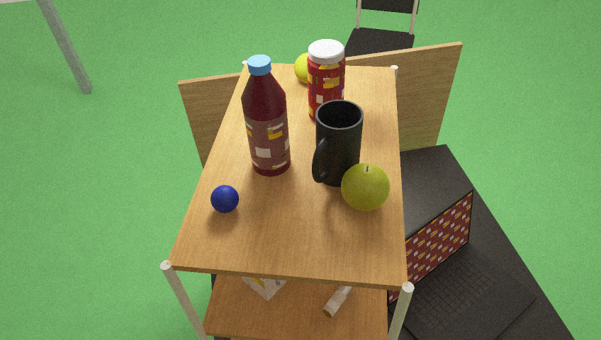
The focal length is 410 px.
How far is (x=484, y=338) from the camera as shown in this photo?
108.3 cm

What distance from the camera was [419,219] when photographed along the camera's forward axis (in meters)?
1.370

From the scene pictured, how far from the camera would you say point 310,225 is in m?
0.574

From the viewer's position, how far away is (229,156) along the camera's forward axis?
0.677 m

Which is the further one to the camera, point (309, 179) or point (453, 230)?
point (453, 230)

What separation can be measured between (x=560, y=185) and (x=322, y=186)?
95.27 inches

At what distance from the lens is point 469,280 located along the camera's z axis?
1.197m

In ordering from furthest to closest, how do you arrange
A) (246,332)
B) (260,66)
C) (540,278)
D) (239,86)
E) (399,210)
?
(540,278) → (239,86) → (246,332) → (399,210) → (260,66)

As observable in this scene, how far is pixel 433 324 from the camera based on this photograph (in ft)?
3.653

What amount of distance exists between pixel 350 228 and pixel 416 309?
69.8 centimetres

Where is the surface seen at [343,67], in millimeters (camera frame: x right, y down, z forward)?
(67, -161, 651)

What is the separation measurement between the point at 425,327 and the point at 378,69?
2.314ft

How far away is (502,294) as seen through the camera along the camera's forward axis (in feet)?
3.824

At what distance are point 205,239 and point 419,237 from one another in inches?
27.55

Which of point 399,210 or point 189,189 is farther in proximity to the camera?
point 189,189

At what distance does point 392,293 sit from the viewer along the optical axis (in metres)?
1.135

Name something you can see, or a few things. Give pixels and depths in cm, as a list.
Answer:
- ball (225, 198): 56.8 cm
- mug (336, 140): 55.5 cm
- jar (324, 73): 64.2 cm
- laptop (456, 282): 119.5 cm

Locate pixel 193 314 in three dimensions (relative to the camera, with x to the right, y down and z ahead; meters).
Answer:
(-0.164, 0.222, 0.636)
